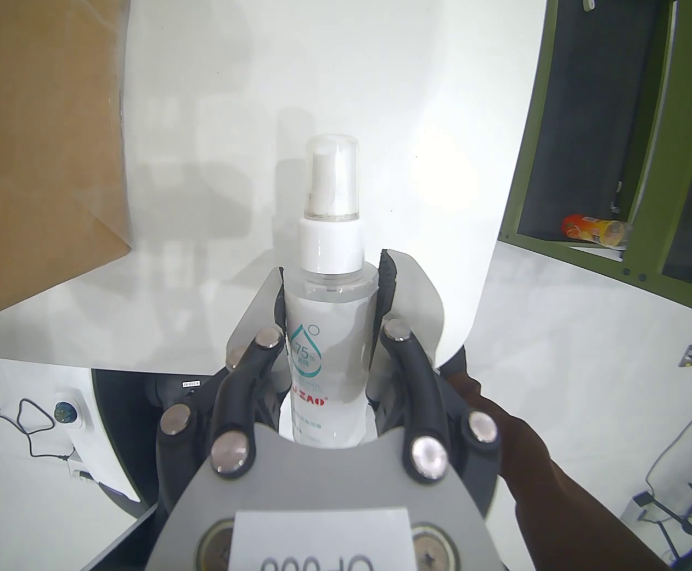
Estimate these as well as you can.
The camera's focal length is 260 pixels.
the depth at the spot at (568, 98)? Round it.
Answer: About 59 centimeters
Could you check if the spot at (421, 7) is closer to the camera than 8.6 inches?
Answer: Yes
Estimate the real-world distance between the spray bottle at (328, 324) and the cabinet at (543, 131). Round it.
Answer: About 80 centimeters
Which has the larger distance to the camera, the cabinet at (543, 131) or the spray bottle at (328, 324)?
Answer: The cabinet
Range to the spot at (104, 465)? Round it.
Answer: About 55 centimeters
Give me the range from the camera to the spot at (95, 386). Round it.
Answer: About 48 centimeters
